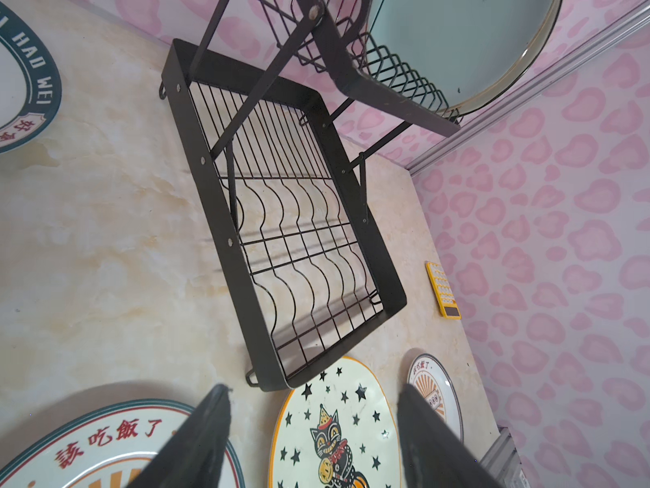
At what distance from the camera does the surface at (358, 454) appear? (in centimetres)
37.1 cm
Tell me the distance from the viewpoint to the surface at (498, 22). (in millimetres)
321 mm
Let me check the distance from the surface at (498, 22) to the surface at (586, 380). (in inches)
28.2 in
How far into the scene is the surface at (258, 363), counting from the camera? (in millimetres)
280 mm
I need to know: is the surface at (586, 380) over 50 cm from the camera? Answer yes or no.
Yes
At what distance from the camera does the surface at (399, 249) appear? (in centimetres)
66.4 cm
